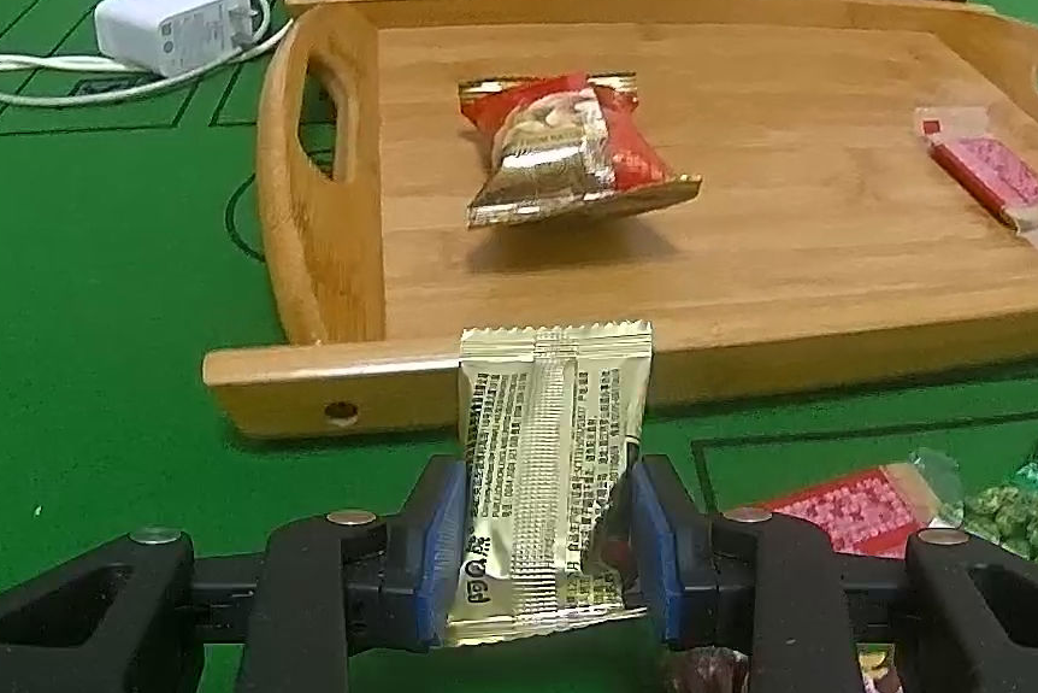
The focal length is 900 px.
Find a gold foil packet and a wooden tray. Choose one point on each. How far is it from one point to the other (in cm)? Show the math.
Gold foil packet: pixel (547, 464), depth ≈ 15.2 cm
Wooden tray: pixel (801, 330), depth ≈ 22.2 cm
Gap in the image plane ≈ 6.6 cm
Depth gap = 22.2 − 15.2 = 7.0 cm
Straight-line distance = √(gap in the image plane² + depth gap²) = √(6.6² + 7.0²) = 9.6 cm
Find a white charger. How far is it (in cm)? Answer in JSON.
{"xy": [175, 23], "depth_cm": 36.7}
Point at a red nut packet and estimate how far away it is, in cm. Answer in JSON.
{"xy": [572, 151], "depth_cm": 25.0}
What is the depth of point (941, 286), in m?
0.271
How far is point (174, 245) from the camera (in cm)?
28.2
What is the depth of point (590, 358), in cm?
15.4
